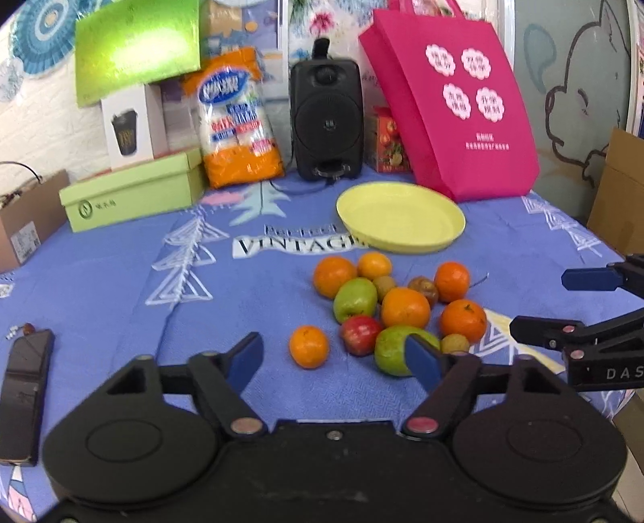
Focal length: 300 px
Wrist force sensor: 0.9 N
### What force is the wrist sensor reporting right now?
0.9 N

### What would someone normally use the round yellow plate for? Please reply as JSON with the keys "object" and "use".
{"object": "yellow plate", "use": "holding or serving food"}

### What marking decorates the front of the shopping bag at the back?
Four white flower-like shapes

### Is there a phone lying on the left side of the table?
Yes, a dark phone is lying there.

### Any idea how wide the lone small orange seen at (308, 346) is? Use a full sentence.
The real-world width of the lone small orange seen at (308, 346) is close to 1.2 in.

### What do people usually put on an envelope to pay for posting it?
A postage stamp

